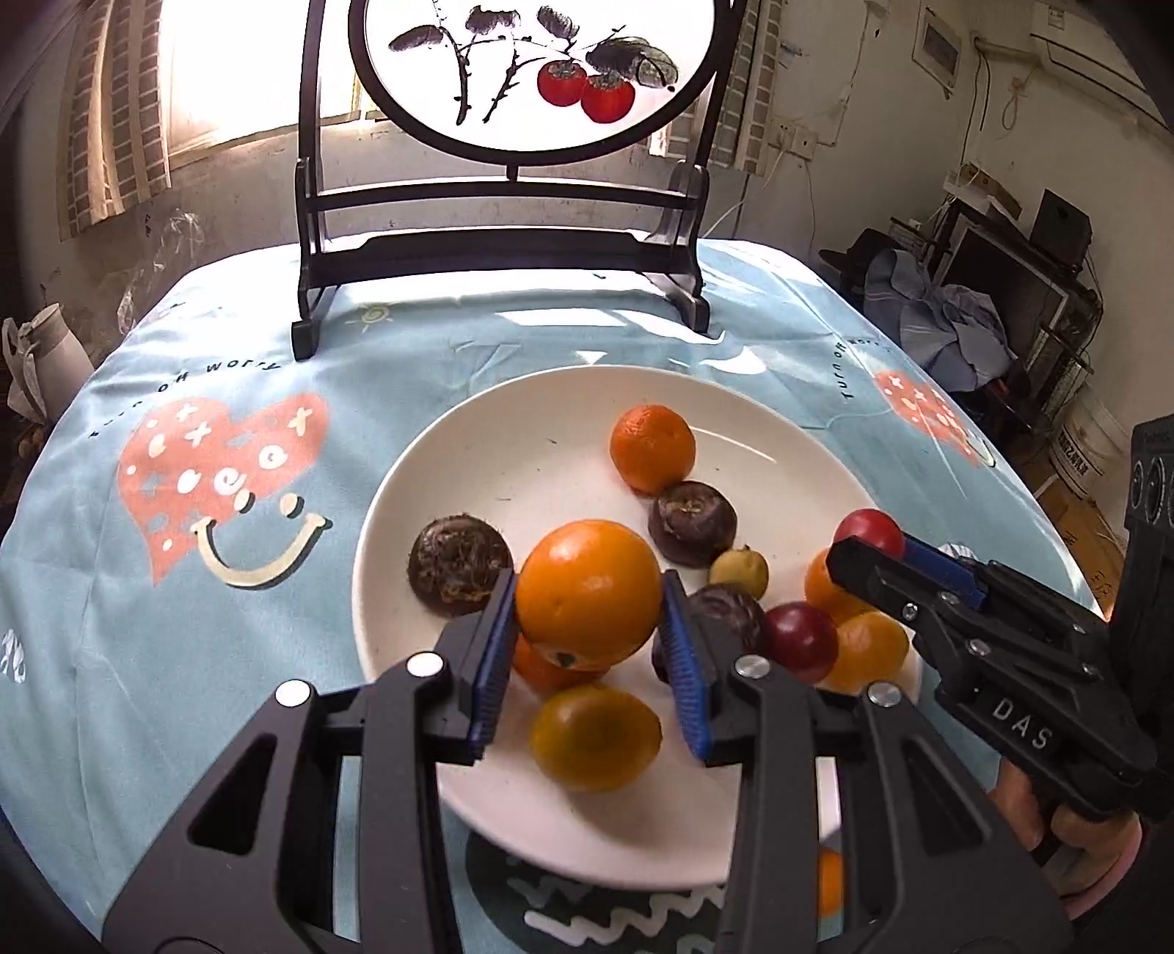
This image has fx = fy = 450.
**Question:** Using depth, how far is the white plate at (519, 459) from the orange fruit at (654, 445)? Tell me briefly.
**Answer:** Best guess: 2.7 inches.

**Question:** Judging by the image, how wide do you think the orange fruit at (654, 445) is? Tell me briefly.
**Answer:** Best guess: 1.6 inches.

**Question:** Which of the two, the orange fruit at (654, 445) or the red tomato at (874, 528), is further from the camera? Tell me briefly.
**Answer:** The orange fruit.

